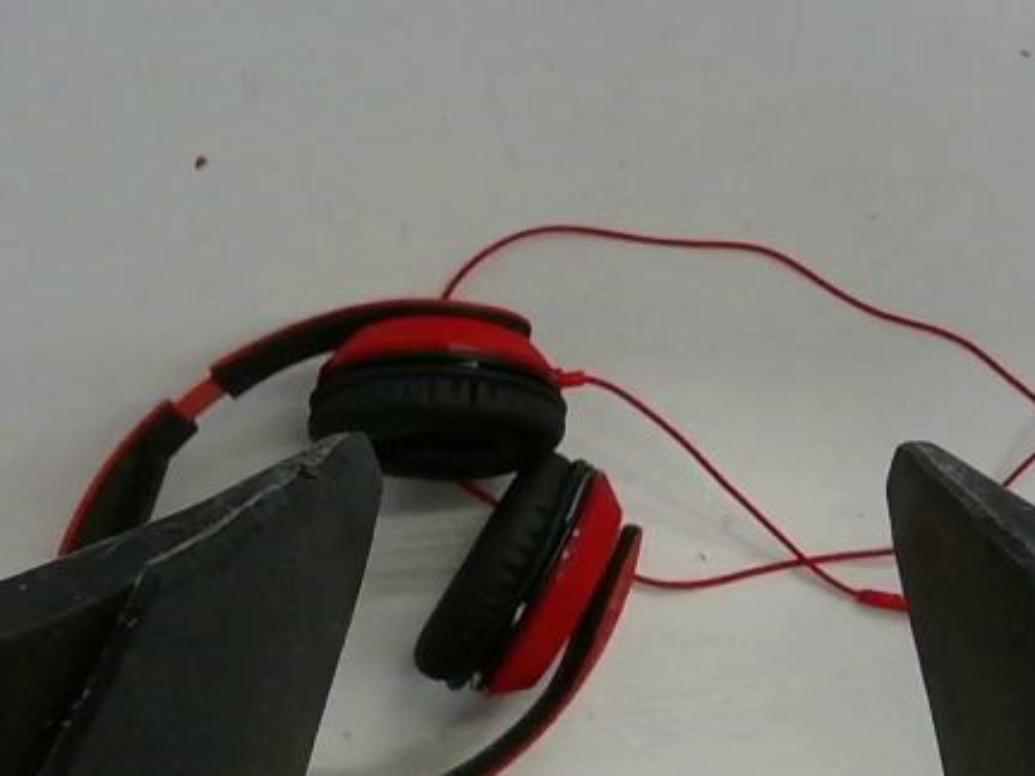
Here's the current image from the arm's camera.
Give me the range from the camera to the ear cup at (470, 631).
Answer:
29.5 centimetres
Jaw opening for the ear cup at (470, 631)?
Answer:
2.4 centimetres
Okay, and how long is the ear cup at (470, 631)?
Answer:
8.0 centimetres
